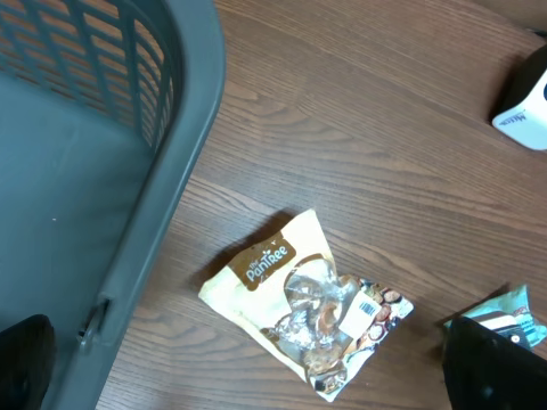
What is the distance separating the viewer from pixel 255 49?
45.6 cm

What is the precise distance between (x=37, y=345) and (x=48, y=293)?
34.6 centimetres

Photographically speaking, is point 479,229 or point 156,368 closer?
point 156,368

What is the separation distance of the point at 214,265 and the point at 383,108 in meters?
0.295

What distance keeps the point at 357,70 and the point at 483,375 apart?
18.15 inches

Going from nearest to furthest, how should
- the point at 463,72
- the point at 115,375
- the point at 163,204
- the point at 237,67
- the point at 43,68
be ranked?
1. the point at 163,204
2. the point at 43,68
3. the point at 115,375
4. the point at 237,67
5. the point at 463,72

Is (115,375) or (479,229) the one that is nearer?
(115,375)

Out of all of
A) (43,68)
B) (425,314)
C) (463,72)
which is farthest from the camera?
(463,72)

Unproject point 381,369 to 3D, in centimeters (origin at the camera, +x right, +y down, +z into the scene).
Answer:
(13.3, 20.4, 46.8)

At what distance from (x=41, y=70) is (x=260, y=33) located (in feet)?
0.846

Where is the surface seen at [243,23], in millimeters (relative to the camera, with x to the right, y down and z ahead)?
(-38, -225, 455)

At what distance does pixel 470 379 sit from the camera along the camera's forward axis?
0.085 metres

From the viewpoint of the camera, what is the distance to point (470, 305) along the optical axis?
0.503 meters

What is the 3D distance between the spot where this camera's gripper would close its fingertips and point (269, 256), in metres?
0.319

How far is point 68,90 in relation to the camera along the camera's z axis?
34.2cm

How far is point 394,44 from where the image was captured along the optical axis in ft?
1.649

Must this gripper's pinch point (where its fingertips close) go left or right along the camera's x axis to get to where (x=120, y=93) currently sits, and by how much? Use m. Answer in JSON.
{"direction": "left", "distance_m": 0.122}

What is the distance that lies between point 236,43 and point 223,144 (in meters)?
0.126

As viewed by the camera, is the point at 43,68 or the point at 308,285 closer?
the point at 43,68

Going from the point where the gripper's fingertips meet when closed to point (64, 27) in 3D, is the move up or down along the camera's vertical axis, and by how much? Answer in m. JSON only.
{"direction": "up", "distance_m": 0.164}

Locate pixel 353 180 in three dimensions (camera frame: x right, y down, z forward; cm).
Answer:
(10.0, -3.1, 47.6)

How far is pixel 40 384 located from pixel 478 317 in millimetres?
537

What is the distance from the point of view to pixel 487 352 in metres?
0.080

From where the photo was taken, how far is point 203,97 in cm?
15.6

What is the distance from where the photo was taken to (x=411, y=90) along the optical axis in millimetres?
504

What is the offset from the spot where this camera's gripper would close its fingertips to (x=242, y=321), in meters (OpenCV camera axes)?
(-0.027, 0.097, 0.319)

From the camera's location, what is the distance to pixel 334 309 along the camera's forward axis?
0.426 meters
